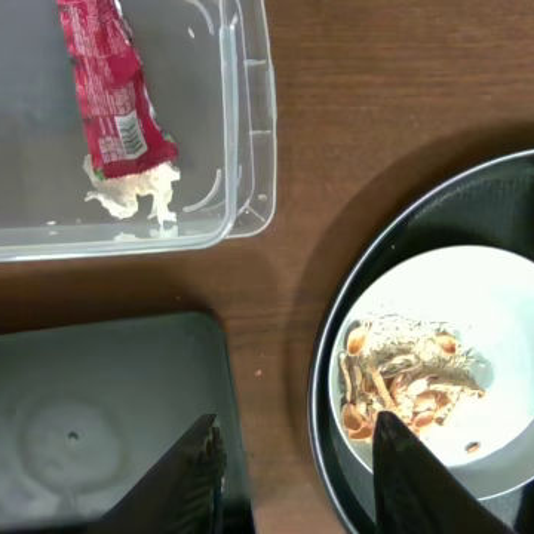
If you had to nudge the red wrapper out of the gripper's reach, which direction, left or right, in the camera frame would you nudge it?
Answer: left
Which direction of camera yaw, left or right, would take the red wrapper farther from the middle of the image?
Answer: right
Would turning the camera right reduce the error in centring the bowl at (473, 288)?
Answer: yes
